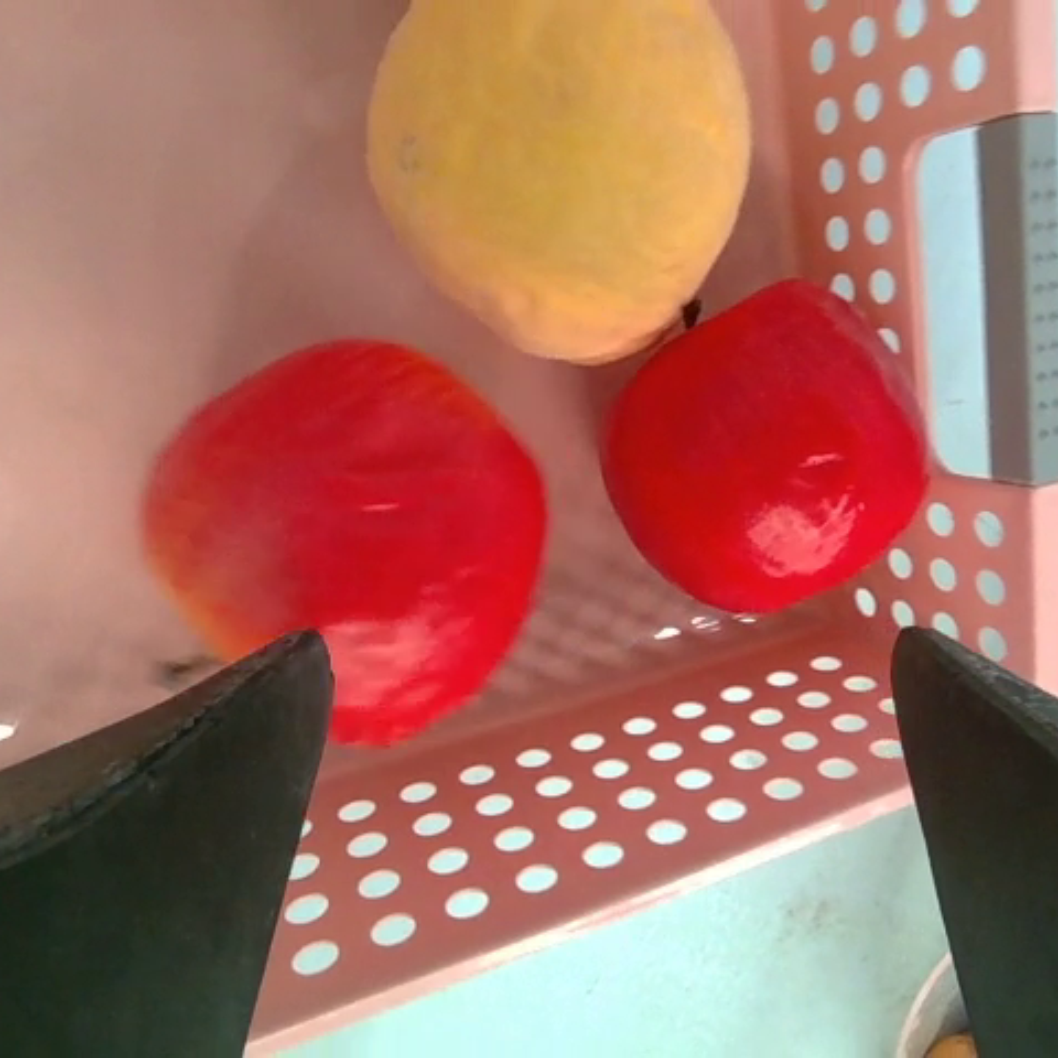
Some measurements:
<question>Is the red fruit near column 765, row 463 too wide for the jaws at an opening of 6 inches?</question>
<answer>no</answer>
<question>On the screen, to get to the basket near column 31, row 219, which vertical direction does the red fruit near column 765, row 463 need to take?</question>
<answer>up</answer>
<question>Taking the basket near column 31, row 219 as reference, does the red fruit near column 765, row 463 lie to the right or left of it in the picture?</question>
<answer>right</answer>
